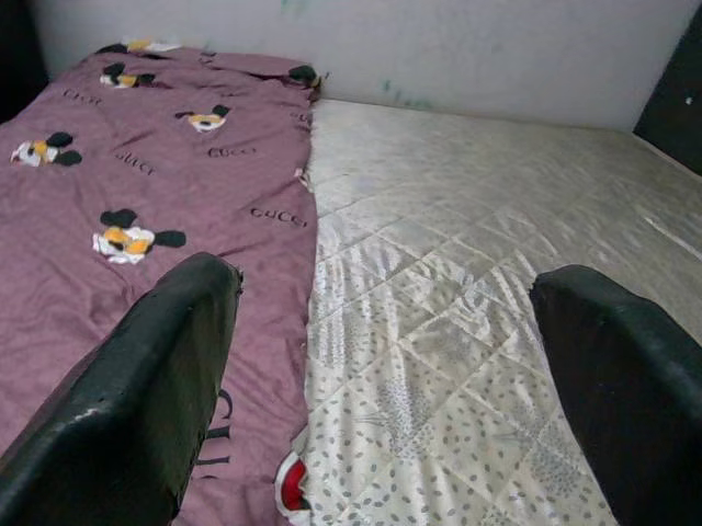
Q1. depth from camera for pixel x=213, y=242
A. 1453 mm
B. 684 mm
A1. B

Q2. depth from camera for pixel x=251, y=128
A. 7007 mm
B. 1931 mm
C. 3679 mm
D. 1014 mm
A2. D

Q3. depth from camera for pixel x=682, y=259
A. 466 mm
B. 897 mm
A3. B

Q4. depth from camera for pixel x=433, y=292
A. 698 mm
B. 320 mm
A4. A

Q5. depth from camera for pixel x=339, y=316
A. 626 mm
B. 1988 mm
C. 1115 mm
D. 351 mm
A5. A

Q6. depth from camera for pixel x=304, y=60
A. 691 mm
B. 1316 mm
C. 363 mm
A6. B

